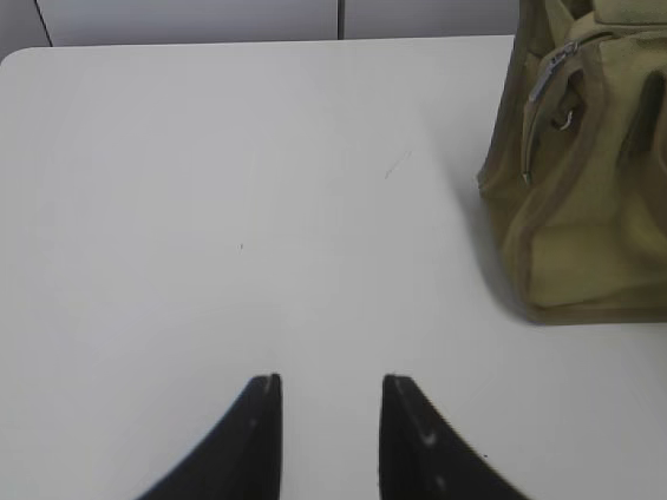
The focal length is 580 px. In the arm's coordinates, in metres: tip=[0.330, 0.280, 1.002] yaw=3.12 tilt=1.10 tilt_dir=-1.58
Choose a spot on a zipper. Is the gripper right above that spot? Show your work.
Zipper: at (545, 79)
Where the gripper would land: below the image
Error right in the image ≈ 0.126 m
Error up in the image ≈ 0.253 m
Image right, in the arm's axes = (cos(yaw), sin(yaw)) = (cos(3.12), sin(3.12)) = (-1.000, 0.022)
Image up, in the arm's axes = (-sin(yaw), cos(yaw)) = (-0.022, -1.000)
Move = error right × image right + error up × image up = 0.126 × (-1.000, 0.022) + 0.253 × (-0.022, -1.000) = (-0.132, -0.250) m
Target = tip + move = (0.330, 0.280) + (-0.132, -0.250) = (0.198, 0.030) m
Length of the move = √((-0.132)² + (-0.250)²) = 0.283 m
Lined up (within 0.02 m)? 0.283 ≥ 0.02, so no
